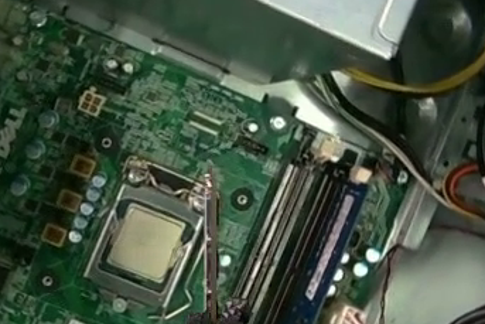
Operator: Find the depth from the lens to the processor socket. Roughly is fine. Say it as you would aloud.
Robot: twenty-eight centimetres
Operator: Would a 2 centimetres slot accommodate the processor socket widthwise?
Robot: nope
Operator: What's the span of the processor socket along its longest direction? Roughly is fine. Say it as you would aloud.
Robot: seven centimetres
